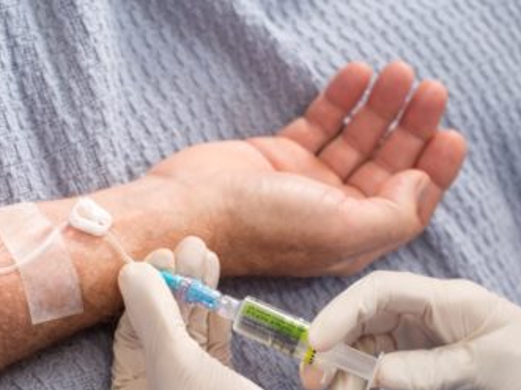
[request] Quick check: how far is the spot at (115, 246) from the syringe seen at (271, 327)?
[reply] From the spot at (115, 246) to the syringe seen at (271, 327) it is 91 mm.
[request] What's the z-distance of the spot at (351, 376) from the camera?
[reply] The spot at (351, 376) is at a depth of 588 mm.
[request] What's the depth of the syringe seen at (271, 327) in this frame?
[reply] The syringe seen at (271, 327) sits 581 mm from the camera.
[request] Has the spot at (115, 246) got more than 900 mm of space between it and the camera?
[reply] no
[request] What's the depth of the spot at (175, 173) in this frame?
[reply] By my estimate, the spot at (175, 173) is 659 mm from the camera.
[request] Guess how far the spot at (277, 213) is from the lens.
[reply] In this image, the depth of the spot at (277, 213) is roughly 648 mm.
